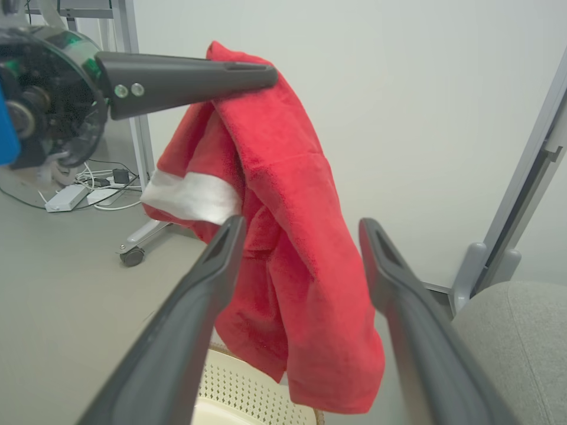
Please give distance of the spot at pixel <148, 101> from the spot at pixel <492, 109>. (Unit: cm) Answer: 66 centimetres
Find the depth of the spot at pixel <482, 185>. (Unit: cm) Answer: 61 centimetres
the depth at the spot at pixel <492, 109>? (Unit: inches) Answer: 21 inches
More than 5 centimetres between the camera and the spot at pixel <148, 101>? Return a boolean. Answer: true
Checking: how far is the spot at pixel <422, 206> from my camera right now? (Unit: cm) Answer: 68 centimetres
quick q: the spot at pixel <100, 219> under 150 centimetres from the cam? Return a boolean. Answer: true
